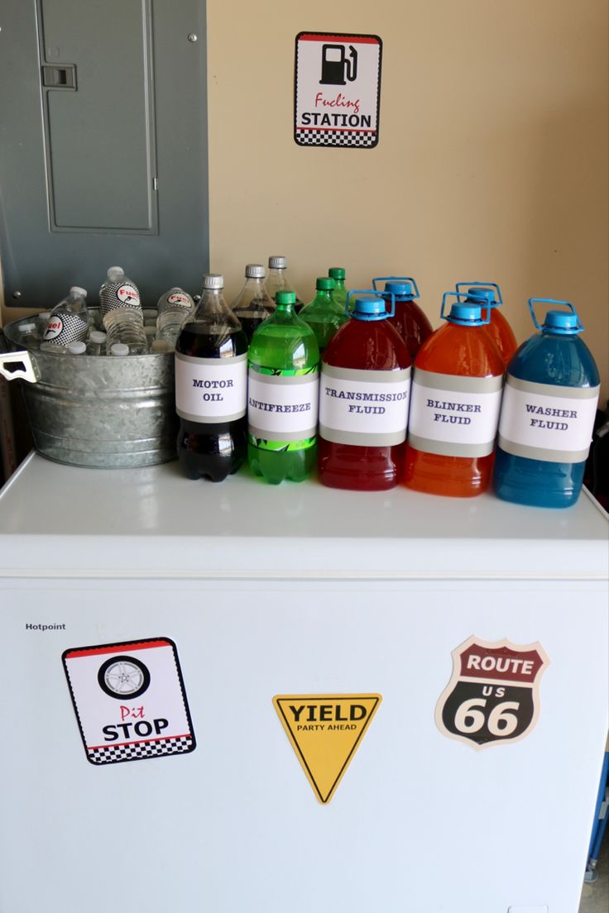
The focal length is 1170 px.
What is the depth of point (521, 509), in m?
1.82
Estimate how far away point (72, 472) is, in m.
1.89
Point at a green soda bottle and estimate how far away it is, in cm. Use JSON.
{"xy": [282, 395], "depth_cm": 179.8}
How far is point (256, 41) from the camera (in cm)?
207.5
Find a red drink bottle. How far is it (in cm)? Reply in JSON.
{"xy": [453, 405], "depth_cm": 179.4}
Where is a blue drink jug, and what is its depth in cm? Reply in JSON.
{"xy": [547, 413], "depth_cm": 176.4}
